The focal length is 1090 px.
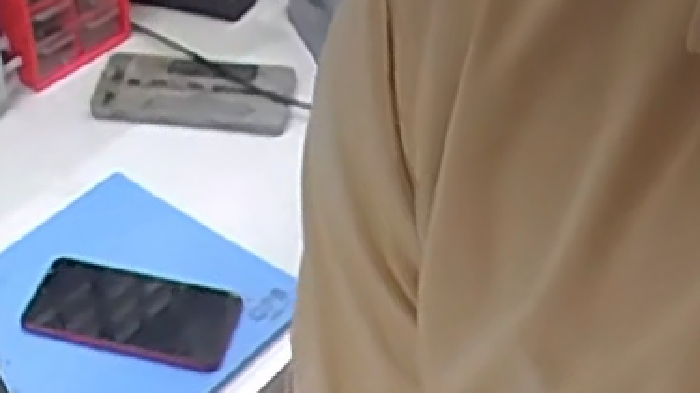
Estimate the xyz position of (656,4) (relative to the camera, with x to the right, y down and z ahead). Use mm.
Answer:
(61, -38, 231)

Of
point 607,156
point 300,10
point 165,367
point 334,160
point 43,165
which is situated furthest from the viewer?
point 300,10

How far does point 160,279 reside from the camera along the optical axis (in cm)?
81.9

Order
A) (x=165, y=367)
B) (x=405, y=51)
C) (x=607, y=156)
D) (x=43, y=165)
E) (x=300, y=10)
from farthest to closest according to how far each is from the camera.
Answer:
(x=300, y=10)
(x=43, y=165)
(x=165, y=367)
(x=405, y=51)
(x=607, y=156)

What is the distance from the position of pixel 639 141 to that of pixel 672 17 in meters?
0.03

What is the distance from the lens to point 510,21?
244mm

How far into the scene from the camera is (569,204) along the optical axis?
0.24 m

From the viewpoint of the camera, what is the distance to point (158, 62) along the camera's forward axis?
3.299ft

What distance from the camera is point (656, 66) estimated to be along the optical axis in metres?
0.23

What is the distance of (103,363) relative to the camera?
761 millimetres

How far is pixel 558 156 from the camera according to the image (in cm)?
24.4

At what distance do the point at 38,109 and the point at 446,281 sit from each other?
77.5cm

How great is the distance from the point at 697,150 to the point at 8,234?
0.77m

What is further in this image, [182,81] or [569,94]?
[182,81]

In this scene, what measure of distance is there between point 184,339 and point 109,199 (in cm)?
16.9

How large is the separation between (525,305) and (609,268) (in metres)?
0.02

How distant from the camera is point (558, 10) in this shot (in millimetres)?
239

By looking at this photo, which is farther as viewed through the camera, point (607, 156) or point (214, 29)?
point (214, 29)

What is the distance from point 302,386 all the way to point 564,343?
0.12m

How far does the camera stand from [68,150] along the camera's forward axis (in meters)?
0.94

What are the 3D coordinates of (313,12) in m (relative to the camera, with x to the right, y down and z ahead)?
(-0.036, -0.177, 1.060)

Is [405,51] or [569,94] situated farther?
[405,51]

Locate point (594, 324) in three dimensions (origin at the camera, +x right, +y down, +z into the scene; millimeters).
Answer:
(53, 28, 245)
